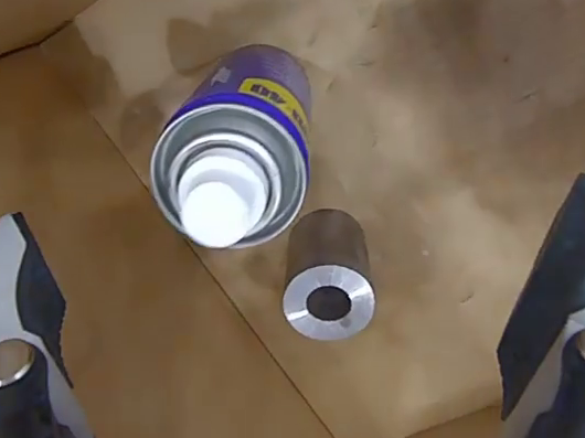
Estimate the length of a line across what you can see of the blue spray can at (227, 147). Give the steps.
Real size: about 4.2 cm
Edge pixels: (153, 147), (308, 147)
Size in the image = 308 - 153 = 155 px
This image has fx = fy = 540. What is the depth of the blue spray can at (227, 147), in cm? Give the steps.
Depth = focal length * real size / size in the image = 540 * 4.2 / 155 = 14.6 cm
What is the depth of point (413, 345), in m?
0.292
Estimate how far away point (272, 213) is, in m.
0.146
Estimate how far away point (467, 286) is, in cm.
27.6
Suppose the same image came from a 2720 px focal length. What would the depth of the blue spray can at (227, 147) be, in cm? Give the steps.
Depth = focal length * real size / size in the image = 2720 * 4.2 / 155 = 73.7 cm
